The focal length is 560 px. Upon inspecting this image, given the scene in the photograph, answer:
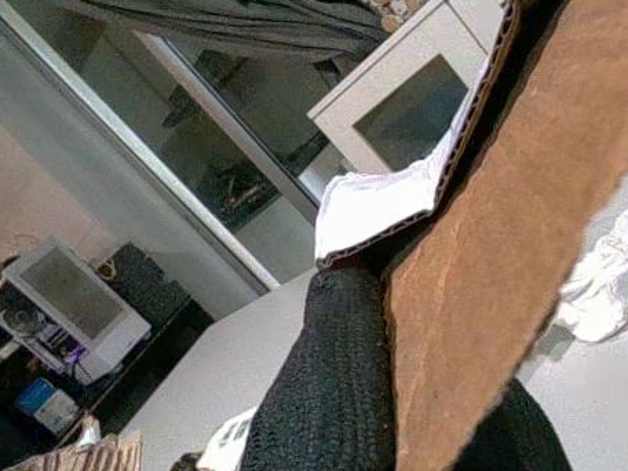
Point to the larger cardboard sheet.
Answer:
[551, 179]

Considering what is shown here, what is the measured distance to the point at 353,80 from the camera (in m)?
1.08

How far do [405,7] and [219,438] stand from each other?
1021mm

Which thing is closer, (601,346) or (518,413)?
(518,413)

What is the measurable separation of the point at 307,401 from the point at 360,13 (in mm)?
1406

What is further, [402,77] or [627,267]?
[402,77]

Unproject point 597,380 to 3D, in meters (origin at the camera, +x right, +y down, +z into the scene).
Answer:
(0.139, 0.071, 0.264)

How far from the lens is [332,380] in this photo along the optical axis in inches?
2.50

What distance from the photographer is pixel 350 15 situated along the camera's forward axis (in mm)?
1344

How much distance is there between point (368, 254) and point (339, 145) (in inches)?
43.10

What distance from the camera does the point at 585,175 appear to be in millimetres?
57

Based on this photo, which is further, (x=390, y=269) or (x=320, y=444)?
(x=390, y=269)

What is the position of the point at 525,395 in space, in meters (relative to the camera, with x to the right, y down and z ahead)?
(0.028, 0.021, 0.072)

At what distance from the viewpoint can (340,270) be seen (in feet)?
0.30

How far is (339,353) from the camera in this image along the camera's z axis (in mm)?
67

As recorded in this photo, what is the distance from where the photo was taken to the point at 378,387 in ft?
0.21

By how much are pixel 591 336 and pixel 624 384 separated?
0.04 m

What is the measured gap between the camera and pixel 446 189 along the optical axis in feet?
0.25
